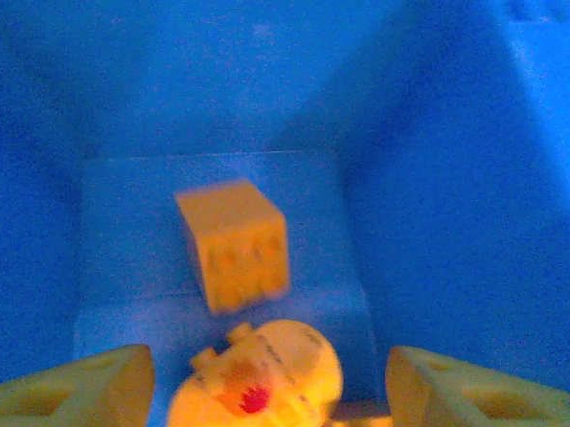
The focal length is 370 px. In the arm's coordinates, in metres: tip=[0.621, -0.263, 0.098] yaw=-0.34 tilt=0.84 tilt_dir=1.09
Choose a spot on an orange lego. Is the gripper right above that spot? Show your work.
Orange lego: pixel (254, 401)
Where the gripper would land: (251, 366)
Offset right in the picture: about 0.001 m
Offset up in the picture: about -0.010 m
Picture right, in the arm's axes = (cos(yaw), sin(yaw)) = (cos(-0.34), sin(-0.34)) = (0.943, -0.333)
Picture up, in the arm's axes = (-sin(yaw), cos(yaw)) = (0.333, 0.943)
Move = offset right * picture right + offset up * picture up = 0.001 * (0.943, -0.333) + (-0.010) * (0.333, 0.943) = (-0.002, -0.010) m
Goal = tip + move = (0.621, -0.263) + (-0.002, -0.010) = (0.619, -0.273) m
Distance to move = sqrt((-0.002)^2 + (-0.010)^2) = 0.010 m
Lined up (within 0.02 m)? 0.010 < 0.02, so yes
